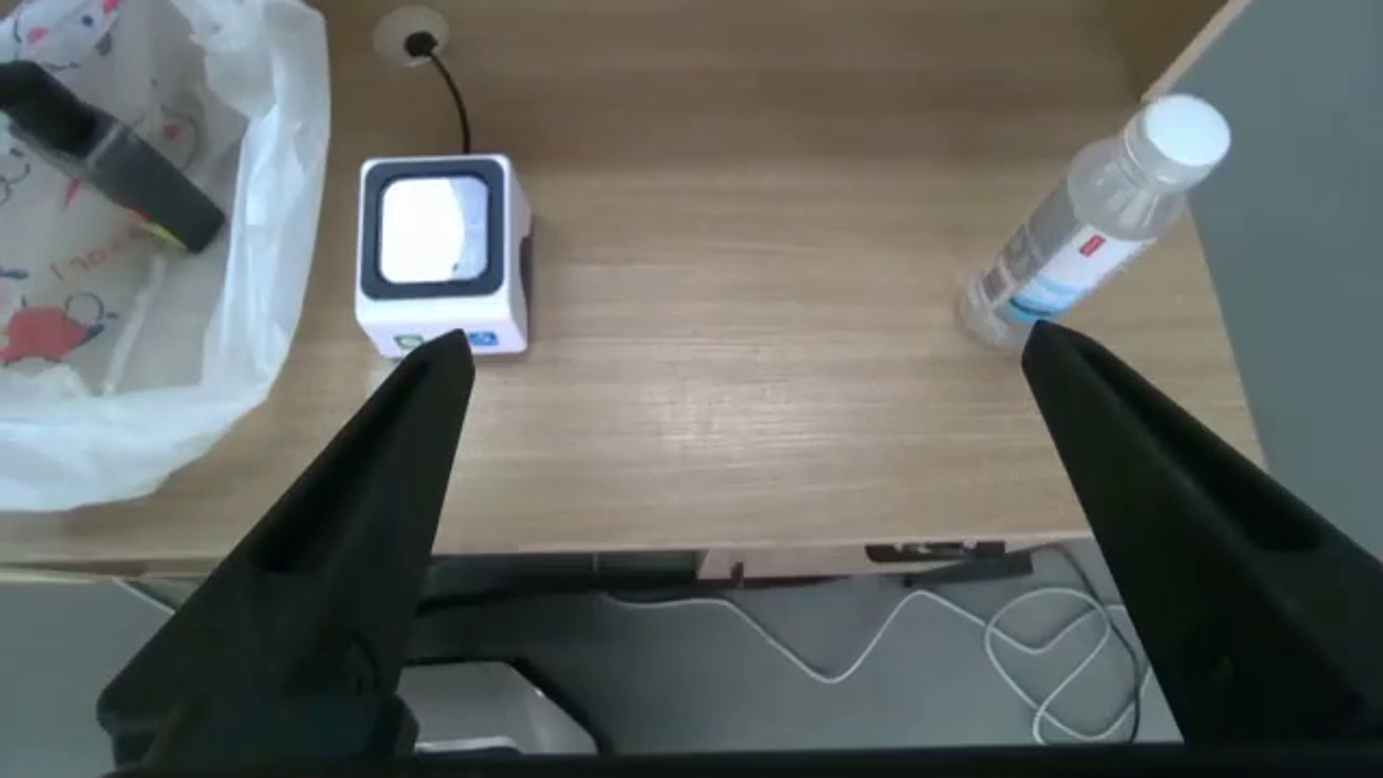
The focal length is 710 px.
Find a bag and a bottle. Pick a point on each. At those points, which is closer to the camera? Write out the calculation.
Bag: at (145, 327), depth ≈ 46.7 cm
Bottle: at (1116, 204), depth ≈ 32.8 cm
Depths: 32.8 < 46.7
Closer to the camera: bottle
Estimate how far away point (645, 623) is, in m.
1.11
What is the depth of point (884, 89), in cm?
55.5
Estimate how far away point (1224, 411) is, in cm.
47.3
